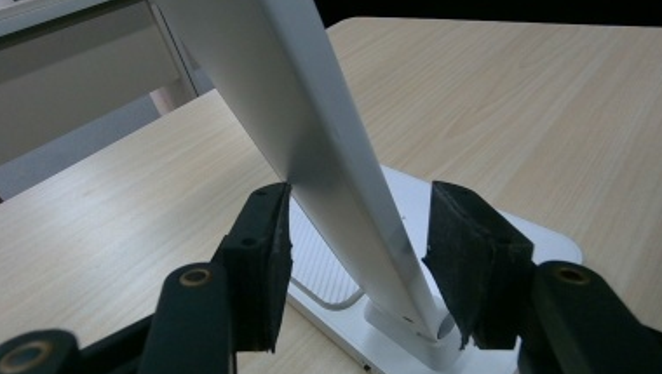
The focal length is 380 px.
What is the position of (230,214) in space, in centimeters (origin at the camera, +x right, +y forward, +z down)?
(-8.0, 30.1, 2.2)

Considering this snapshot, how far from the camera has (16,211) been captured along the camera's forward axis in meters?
0.375

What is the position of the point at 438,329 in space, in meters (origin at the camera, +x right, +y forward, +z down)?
(0.044, 0.155, 0.059)

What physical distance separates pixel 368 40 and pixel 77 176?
413 mm

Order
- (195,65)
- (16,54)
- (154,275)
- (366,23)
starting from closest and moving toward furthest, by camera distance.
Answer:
(154,275) → (366,23) → (16,54) → (195,65)

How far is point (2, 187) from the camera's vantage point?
194.0cm

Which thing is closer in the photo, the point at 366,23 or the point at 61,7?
the point at 366,23

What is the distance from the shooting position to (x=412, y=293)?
117 millimetres

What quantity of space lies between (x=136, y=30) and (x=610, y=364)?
1.739 meters

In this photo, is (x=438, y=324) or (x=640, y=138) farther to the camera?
(x=640, y=138)

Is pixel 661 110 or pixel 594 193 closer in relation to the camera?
pixel 594 193

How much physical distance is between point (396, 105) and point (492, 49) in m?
0.154

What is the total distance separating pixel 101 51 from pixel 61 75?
0.539 feet

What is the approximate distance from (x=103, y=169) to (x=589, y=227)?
17.42 inches

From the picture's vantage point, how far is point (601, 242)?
0.214 metres

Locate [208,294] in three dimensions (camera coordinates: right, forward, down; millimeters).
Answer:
(-21, 65, 19)

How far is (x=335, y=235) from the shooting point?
0.138 m

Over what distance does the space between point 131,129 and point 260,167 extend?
2170 millimetres

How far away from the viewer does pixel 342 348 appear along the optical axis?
0.643 ft

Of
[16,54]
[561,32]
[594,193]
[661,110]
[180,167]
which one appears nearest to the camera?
[594,193]

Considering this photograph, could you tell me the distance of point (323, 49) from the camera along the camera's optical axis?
2.69 inches

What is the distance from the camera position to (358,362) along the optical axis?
18.8 cm

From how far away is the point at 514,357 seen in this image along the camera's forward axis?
6.33 inches
